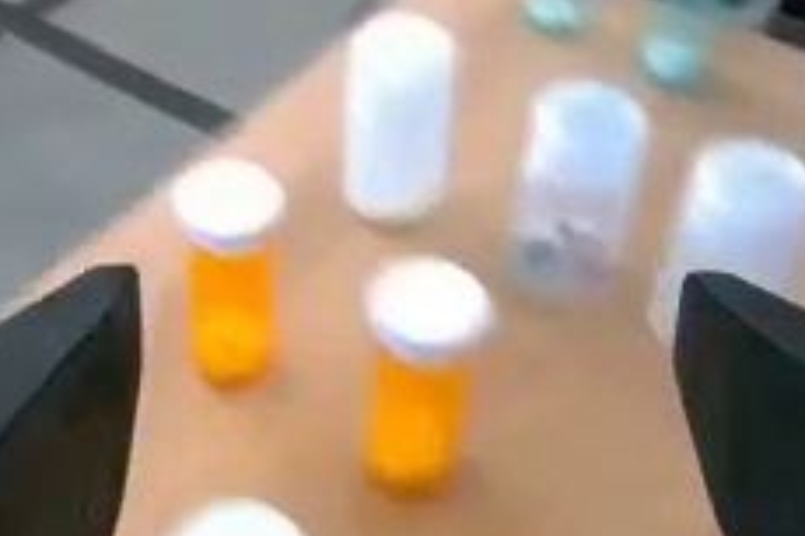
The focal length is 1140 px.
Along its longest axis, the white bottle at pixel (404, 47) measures three inches.
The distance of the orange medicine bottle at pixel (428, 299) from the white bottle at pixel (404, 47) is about four inches.
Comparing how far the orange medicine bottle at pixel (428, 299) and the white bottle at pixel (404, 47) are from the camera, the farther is the white bottle.
